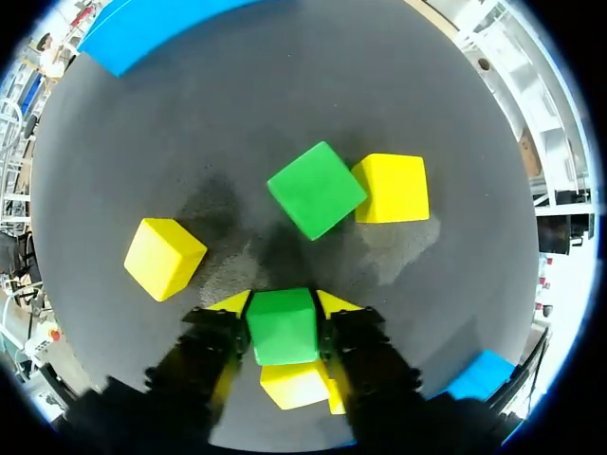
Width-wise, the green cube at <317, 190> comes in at 29 millimeters.
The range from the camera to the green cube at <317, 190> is 73 millimeters.
